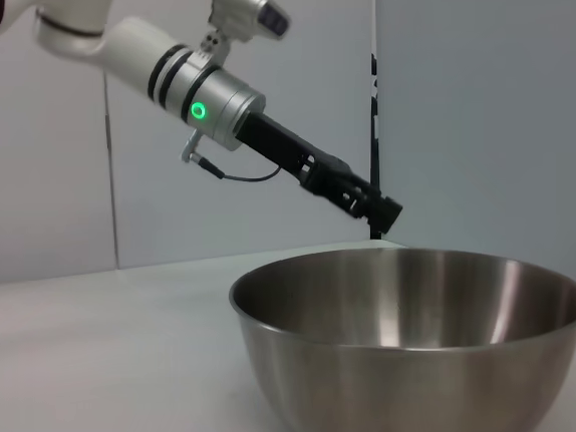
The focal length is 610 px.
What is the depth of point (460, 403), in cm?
28.2
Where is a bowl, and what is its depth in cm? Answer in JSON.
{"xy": [378, 368], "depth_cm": 27.9}
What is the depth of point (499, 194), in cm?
75.3
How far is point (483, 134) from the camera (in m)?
0.77
